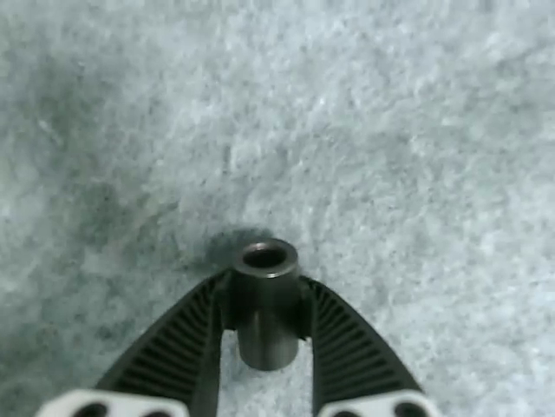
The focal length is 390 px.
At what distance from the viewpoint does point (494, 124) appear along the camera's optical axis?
4.84 inches

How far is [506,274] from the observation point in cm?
12.3

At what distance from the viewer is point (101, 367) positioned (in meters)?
0.142

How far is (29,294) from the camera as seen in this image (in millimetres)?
146

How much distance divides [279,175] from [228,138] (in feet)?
0.072

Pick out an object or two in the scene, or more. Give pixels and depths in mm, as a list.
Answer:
- dark sleeve (264,300): 107 mm

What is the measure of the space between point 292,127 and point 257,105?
1.4cm

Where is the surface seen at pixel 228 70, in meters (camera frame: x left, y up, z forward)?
(0.021, 0.048, 0.135)

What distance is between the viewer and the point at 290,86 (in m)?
0.132

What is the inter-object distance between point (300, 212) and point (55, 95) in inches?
3.93

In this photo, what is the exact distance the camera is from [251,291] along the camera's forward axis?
10.6 cm

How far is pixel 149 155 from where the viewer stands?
139mm

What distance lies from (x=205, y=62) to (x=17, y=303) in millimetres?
113

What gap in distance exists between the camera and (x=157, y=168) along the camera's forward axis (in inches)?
5.45

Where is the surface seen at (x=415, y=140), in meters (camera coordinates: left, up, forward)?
(-0.041, 0.022, 0.126)
